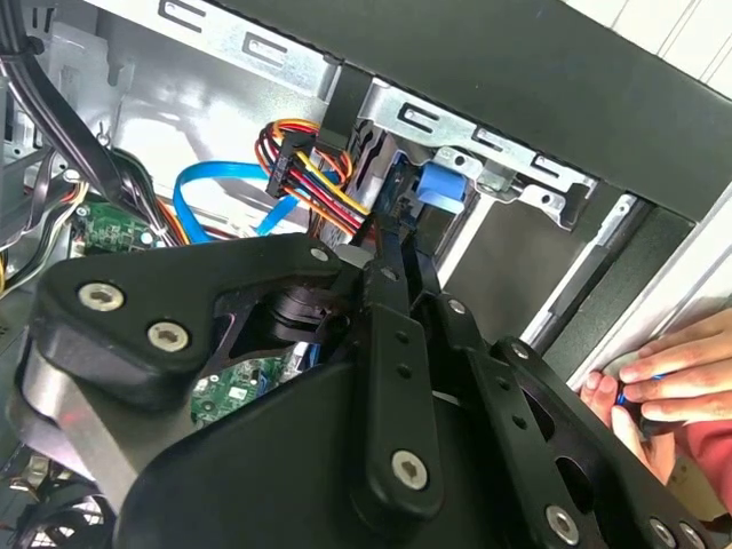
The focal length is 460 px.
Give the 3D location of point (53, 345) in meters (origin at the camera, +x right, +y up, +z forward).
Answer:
(-0.045, -0.011, 0.065)

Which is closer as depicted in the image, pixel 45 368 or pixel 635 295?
pixel 45 368

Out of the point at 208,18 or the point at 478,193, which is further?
the point at 478,193

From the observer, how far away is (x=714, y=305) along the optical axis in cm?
40.2

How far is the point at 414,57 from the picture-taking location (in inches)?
4.84

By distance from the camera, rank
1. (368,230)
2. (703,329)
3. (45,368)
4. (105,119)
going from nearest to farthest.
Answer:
(45,368) → (368,230) → (105,119) → (703,329)

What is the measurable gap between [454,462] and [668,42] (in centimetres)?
33.6

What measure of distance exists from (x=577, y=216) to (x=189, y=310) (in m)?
0.134

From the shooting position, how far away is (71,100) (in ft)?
0.728

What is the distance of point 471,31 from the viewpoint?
0.121m

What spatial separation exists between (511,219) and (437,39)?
0.151 meters

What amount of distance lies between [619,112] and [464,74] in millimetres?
49

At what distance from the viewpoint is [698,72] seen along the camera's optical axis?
0.302 meters

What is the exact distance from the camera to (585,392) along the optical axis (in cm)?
43.1

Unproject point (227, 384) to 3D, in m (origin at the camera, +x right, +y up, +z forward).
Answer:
(-0.114, -0.094, 0.379)

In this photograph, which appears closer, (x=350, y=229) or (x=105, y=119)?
(x=350, y=229)

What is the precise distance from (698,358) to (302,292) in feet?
1.289

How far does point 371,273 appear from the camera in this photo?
4.44 inches

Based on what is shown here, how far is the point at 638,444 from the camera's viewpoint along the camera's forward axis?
1.289ft

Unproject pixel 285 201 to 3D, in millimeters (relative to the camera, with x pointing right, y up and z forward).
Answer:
(-43, 39, 250)

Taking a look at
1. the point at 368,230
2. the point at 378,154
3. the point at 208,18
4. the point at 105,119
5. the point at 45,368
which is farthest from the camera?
the point at 105,119

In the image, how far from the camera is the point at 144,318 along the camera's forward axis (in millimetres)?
70

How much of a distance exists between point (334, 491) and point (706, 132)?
15.3cm
